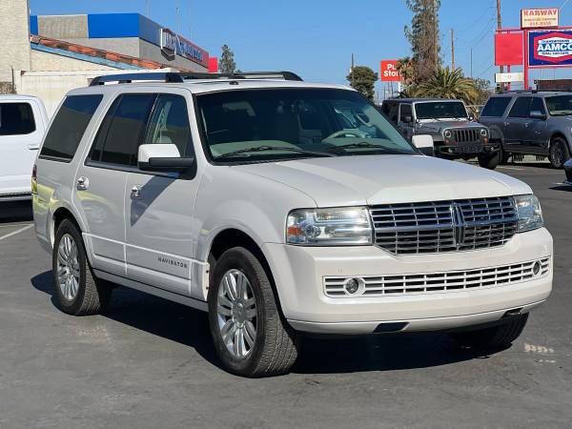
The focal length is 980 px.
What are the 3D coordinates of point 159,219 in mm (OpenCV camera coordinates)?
(-869, 36, 6719)

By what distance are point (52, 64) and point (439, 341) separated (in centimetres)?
3827

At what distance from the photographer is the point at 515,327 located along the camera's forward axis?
21.0 ft

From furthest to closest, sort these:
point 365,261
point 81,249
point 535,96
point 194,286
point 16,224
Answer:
point 535,96
point 16,224
point 81,249
point 194,286
point 365,261

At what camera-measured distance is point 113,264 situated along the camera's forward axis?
24.2ft

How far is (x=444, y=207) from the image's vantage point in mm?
5602

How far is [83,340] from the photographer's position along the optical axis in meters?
7.20

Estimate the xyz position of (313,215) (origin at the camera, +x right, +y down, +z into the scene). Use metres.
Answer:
(0.15, 0.01, 5.45)

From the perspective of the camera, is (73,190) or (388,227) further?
(73,190)

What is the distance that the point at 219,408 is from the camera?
17.7ft

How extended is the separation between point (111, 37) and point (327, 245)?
57.2 metres

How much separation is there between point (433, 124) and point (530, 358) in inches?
716

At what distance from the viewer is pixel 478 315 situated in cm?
563

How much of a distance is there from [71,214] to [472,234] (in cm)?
377

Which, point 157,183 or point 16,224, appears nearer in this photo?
point 157,183

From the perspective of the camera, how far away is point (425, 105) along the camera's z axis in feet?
82.6

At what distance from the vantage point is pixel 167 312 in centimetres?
830

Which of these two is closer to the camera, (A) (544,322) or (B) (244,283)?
(B) (244,283)

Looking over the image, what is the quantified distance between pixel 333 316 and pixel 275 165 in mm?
1230

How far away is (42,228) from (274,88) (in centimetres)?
276

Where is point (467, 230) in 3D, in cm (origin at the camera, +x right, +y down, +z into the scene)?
(105, 9, 564)

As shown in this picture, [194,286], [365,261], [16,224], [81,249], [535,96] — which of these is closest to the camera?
[365,261]

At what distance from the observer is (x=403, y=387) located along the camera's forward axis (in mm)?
5715
